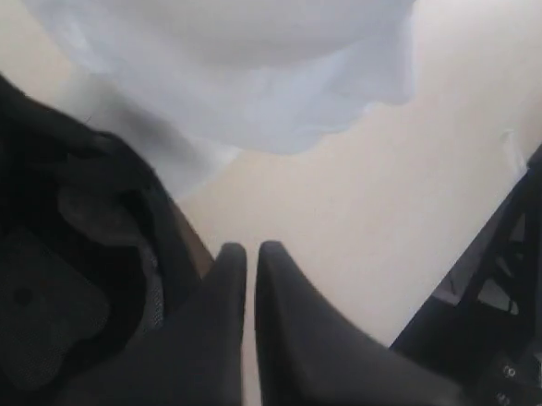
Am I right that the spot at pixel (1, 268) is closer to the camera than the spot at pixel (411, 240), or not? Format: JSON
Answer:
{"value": true}
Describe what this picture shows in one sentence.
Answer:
A blurry view past two dark gripper fingers shows a pale beige surface with a thin, wrinkled white item at the top, a black item on the left and more dark things at the lower right.
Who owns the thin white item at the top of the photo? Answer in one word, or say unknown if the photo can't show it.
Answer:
Unknown
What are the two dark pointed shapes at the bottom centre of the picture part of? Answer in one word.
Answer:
Gripper
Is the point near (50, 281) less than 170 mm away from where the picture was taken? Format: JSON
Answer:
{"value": false}
